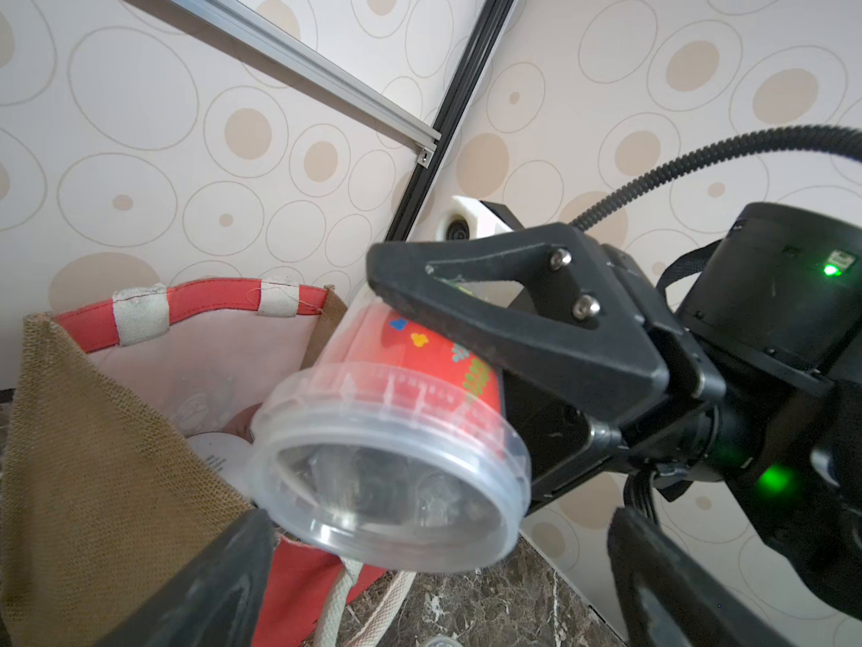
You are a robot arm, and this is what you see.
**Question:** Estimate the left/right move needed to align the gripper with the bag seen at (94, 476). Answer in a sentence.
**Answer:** The left/right gap between the gripper fingers and the bag seen at (94, 476) measures 189 millimetres left.

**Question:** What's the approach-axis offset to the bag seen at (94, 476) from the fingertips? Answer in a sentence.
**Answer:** In the gripper's forward direction, the gap from the tips to the bag seen at (94, 476) measures 79 millimetres.

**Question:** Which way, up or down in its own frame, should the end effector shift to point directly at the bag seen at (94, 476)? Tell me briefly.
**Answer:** It's down.

